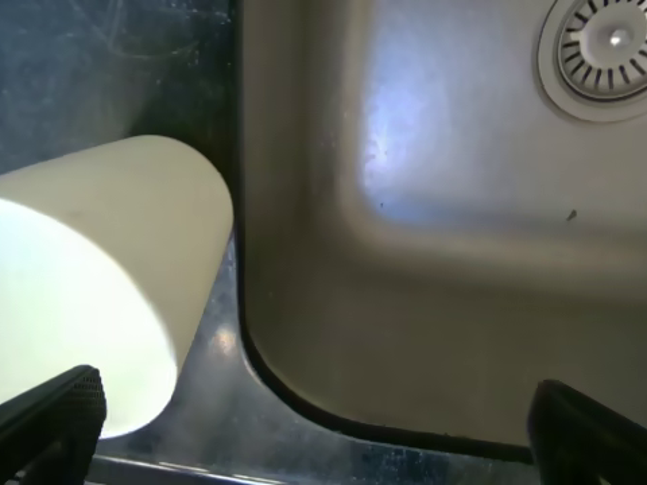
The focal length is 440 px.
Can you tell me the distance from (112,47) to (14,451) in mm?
135

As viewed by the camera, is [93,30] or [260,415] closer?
[93,30]

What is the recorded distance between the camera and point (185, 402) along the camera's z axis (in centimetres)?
24.4

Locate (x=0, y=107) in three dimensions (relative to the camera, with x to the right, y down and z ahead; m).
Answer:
(-0.125, -0.052, 0.169)

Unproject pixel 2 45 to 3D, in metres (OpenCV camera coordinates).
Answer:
(-0.115, -0.071, 0.157)

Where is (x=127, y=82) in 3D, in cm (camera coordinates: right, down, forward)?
(-7.1, -5.8, 16.0)

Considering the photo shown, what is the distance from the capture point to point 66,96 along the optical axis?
16.3 centimetres

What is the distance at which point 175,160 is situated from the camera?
15.4 centimetres

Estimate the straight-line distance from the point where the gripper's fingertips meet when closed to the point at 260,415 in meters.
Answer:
0.16

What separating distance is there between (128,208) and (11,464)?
0.06m

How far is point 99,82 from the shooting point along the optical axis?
0.16 metres

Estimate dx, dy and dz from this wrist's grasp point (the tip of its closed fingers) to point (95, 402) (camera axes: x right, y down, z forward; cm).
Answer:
(-4.8, 0.3, -0.6)

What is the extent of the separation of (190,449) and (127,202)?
0.664ft

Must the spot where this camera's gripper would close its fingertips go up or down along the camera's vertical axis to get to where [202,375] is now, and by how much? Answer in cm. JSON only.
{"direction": "down", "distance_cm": 3.9}

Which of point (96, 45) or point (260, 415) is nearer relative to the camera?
point (96, 45)

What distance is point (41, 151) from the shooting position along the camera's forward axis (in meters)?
0.18

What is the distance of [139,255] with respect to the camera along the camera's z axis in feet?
0.35

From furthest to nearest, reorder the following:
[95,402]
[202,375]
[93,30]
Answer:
[202,375] → [93,30] → [95,402]

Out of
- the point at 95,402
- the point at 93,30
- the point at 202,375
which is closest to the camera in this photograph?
the point at 95,402

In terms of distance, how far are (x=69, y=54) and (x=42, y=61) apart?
1.2 centimetres

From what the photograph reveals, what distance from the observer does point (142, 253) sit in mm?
108

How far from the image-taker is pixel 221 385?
0.23m

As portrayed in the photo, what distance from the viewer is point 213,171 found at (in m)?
0.17

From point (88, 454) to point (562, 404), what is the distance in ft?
0.32

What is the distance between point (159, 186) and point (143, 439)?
19.9 cm

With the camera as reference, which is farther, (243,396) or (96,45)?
(243,396)
